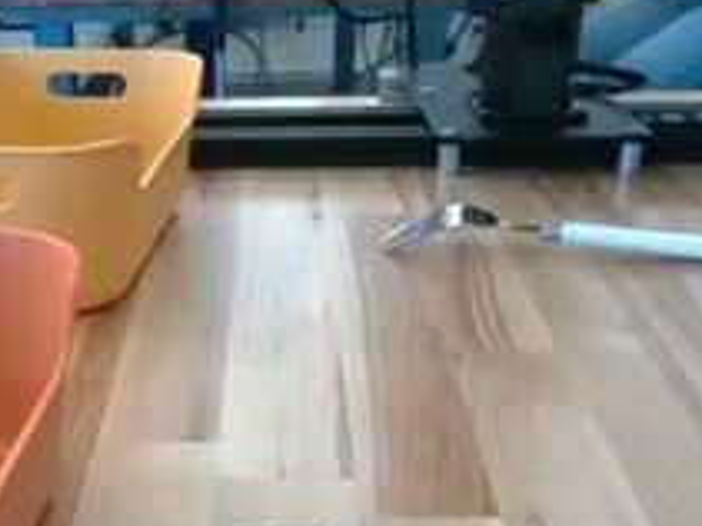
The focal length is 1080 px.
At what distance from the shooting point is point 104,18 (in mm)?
1663

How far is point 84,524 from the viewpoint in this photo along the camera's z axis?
32.3 cm

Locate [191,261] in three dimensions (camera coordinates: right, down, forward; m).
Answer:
(-0.080, -0.001, 0.535)

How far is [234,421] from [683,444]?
155 mm

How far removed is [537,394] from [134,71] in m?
0.32

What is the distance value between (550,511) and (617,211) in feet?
0.99

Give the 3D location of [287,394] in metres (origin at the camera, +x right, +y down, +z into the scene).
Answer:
(-0.025, 0.050, 0.408)

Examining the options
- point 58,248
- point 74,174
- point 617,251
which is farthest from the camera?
point 617,251

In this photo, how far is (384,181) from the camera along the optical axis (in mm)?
656

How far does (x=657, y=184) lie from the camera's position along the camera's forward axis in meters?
0.66

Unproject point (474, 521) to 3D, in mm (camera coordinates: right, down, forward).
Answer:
(38, 80, 337)

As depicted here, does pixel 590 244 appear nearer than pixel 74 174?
No

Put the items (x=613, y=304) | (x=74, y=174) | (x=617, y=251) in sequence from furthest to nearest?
1. (x=617, y=251)
2. (x=613, y=304)
3. (x=74, y=174)

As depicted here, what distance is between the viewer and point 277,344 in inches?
17.66

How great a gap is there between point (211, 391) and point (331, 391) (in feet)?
0.15

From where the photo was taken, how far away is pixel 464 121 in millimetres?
698

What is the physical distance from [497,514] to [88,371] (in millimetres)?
174

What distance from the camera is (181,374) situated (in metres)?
0.42

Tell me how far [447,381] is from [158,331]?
12.5 cm

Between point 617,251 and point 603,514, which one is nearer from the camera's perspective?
point 603,514

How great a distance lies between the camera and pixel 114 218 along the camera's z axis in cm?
46.0

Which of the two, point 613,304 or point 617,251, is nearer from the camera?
point 613,304

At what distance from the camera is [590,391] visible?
0.42m
